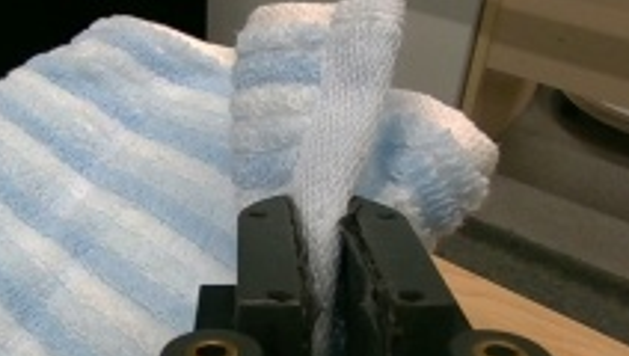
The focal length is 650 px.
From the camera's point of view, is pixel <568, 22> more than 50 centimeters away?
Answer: Yes
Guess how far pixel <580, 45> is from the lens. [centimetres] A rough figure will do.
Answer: The camera is 130 centimeters from pixel <580, 45>.
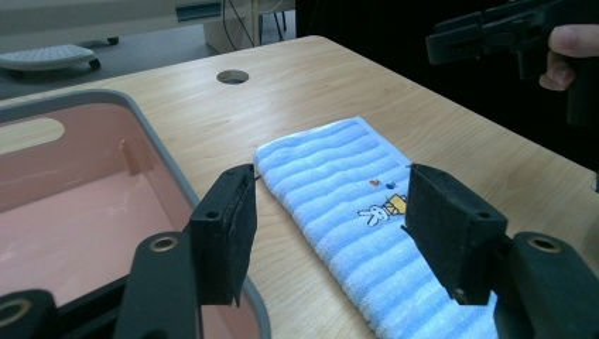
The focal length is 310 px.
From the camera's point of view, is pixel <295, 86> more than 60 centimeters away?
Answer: No
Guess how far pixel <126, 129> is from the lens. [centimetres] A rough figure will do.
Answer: The camera is 27 centimeters from pixel <126, 129>.
